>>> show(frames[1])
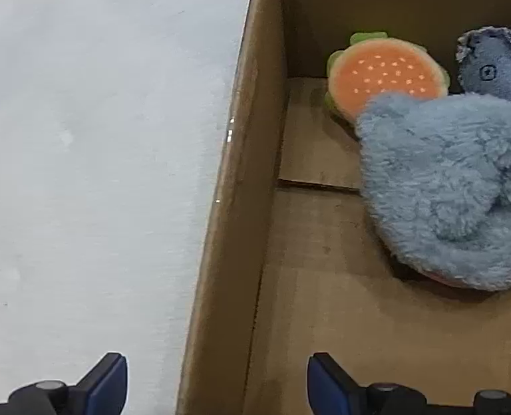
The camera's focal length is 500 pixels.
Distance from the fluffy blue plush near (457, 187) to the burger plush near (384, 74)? 2.8 inches
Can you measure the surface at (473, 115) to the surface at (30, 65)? 11.2 inches
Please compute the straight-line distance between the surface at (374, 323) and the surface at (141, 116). 6.7 inches
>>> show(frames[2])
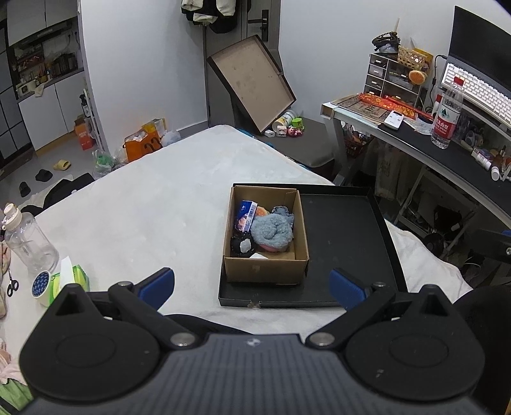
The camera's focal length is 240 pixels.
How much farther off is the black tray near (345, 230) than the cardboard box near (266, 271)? 5.7 inches
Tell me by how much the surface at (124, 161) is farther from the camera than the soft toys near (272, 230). 35.5 inches
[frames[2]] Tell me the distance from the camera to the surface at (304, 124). 41.9 inches
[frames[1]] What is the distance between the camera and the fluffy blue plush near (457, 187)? 6.4 inches
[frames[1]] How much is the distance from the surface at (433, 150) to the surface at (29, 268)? 8.0 inches
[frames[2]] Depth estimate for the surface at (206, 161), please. 29.7 inches
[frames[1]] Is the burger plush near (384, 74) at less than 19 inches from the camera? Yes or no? yes
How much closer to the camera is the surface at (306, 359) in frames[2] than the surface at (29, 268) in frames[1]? 7.5 inches
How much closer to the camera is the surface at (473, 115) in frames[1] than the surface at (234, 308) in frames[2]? 9.6 inches
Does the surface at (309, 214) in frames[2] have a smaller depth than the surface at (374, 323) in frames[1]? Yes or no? no
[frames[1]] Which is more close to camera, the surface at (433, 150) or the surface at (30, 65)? the surface at (433, 150)
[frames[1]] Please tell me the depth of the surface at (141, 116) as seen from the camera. 10.7 inches
